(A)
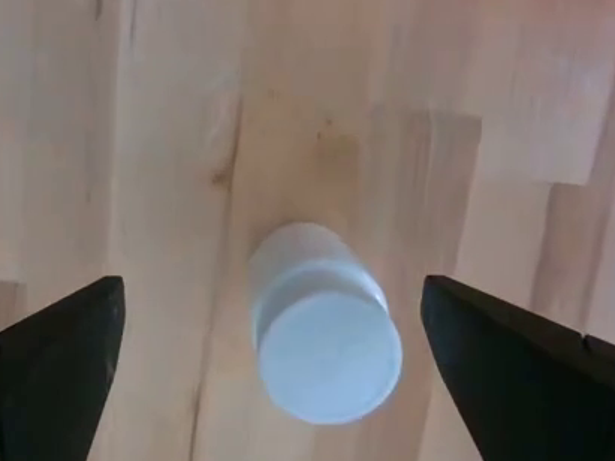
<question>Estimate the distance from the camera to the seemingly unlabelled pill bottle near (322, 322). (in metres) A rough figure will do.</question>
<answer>around 0.12 meters</answer>
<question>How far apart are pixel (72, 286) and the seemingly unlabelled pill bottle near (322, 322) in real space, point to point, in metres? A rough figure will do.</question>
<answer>around 0.11 meters</answer>
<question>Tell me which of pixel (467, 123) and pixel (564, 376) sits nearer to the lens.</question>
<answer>pixel (564, 376)</answer>
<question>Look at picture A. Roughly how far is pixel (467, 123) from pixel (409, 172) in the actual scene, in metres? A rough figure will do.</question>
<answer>around 0.03 meters</answer>
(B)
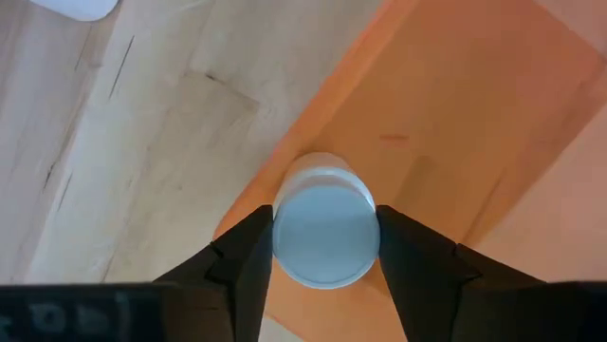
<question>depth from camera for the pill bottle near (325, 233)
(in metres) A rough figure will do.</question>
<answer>around 0.10 meters</answer>
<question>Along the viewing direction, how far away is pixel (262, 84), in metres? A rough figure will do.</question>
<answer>around 0.16 meters</answer>
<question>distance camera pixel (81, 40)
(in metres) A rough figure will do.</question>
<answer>around 0.16 meters</answer>
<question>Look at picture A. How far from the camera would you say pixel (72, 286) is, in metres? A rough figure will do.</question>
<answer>around 0.18 meters</answer>
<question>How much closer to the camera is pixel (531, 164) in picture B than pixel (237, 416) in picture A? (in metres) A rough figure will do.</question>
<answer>0.04 meters</answer>
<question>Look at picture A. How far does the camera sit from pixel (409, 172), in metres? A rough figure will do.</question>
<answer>around 0.19 meters</answer>
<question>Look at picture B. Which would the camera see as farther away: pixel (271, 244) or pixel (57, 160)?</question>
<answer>pixel (57, 160)</answer>
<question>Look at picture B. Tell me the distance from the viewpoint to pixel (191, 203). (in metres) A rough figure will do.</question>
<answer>around 0.18 meters</answer>
